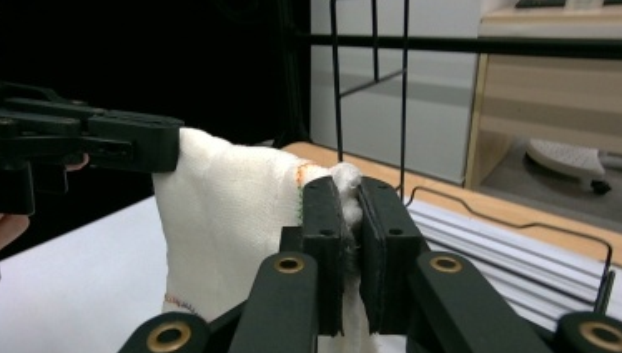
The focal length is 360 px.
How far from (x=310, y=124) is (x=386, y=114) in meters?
0.351

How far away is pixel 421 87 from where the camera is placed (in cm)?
150.3

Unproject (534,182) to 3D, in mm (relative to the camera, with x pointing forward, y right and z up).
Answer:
(1653, 1033, -27)

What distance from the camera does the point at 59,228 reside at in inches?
53.05

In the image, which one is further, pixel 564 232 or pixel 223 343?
pixel 564 232

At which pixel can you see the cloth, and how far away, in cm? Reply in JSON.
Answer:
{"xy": [230, 225], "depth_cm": 16.9}

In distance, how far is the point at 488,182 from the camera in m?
1.698

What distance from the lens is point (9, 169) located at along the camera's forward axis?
153 millimetres

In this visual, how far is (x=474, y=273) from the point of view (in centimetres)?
6.5

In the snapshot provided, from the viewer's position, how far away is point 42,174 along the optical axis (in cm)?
19.5

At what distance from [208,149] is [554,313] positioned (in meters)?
0.324

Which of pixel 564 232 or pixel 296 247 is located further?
pixel 564 232

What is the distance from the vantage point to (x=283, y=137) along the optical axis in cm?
167.4

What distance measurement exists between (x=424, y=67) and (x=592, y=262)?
123.2 cm

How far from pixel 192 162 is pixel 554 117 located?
142.9 centimetres

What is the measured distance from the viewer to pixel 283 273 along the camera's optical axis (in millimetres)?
67

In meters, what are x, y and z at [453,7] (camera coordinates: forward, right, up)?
(1.292, 0.509, 0.604)

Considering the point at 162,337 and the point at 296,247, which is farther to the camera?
the point at 296,247
